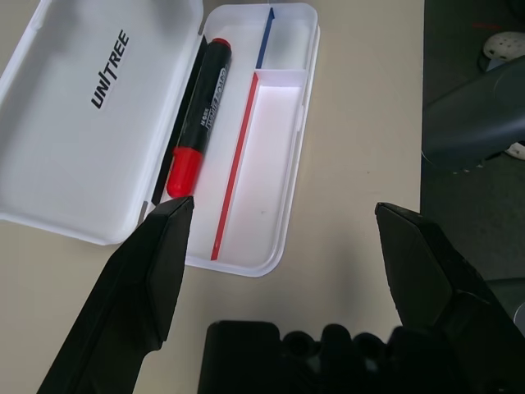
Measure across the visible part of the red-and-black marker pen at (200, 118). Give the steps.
True size ≈ 1.8 cm
Edge pixels: (186, 114), (213, 122)
Size in the image = √((213 - 186)² + (122 - 114)²) = 28 px
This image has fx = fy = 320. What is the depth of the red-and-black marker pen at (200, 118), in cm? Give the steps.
Depth = focal length · true size / size in the image = 320 · 1.8 / 28 = 20.6 cm
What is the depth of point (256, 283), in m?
0.185
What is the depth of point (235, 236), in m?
0.196
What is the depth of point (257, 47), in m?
0.241
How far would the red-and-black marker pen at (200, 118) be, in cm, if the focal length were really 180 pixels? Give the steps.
Depth = focal length · true size / size in the image = 180 · 1.8 / 28 = 11.6 cm
